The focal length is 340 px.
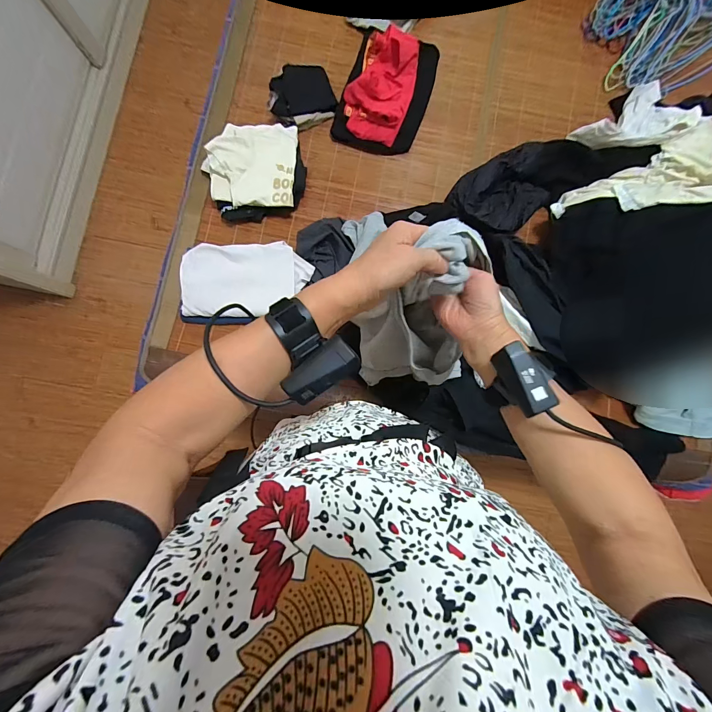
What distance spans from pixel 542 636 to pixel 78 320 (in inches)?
65.22

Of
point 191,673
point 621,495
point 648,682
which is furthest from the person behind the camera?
point 621,495

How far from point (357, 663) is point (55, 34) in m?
1.892

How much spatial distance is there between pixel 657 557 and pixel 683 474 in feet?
2.964

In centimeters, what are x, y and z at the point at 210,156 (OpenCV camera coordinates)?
(-36.6, -50.1, 86.6)

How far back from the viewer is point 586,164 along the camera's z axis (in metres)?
0.905

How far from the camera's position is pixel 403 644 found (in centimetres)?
15.2

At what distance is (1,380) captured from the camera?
137.3cm

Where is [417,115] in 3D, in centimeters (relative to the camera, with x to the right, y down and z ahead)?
(16.5, -65.1, 93.4)

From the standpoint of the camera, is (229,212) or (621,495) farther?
(229,212)

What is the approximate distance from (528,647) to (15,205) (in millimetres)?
1743

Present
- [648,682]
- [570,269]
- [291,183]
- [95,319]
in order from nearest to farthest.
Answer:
[648,682]
[570,269]
[291,183]
[95,319]

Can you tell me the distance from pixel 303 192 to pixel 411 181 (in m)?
0.297

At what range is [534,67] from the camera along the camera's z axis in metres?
0.971

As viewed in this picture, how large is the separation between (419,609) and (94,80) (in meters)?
1.969

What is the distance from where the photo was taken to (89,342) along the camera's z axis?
1330 mm

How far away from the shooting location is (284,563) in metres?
0.172

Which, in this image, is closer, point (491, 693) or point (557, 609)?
point (491, 693)

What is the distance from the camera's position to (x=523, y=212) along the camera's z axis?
87.6 centimetres

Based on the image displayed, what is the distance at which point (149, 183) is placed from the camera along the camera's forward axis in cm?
142.0

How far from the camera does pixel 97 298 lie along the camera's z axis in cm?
135.0

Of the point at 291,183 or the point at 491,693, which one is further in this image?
the point at 291,183

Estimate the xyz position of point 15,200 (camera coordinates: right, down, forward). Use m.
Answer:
(-1.167, -0.533, 1.180)
